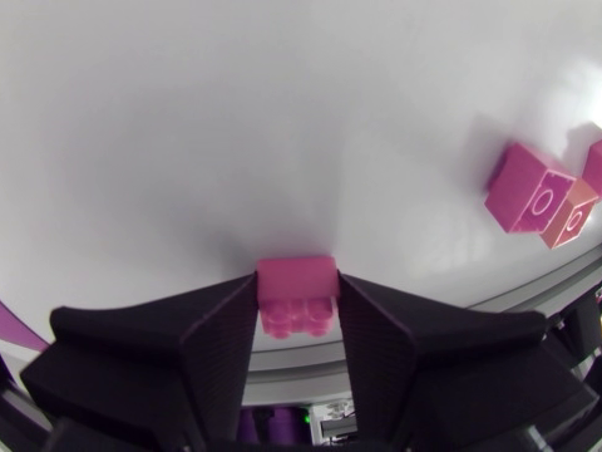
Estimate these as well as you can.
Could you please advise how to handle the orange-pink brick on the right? Approach it carefully and grip it by its flat sides, as other bricks sit very close to it and could be knocked.
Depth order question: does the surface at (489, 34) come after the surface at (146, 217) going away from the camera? Nope
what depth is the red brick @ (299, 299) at 0.103 m
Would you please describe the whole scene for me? Two dark gripper fingers reach in from the bottom of the view, with a small pink toy brick between their tips. Below them is a plain, pale, slightly shiny surface, with a few more pink and orange-pink bricks grouped at the right. Some darker clutter is visible beyond the pale rim along the bottom, and there is a bit of purple at the left edge.
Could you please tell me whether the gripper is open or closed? The gripper appears to be closed around a small pink brick, with its fingers held slightly apart by it.
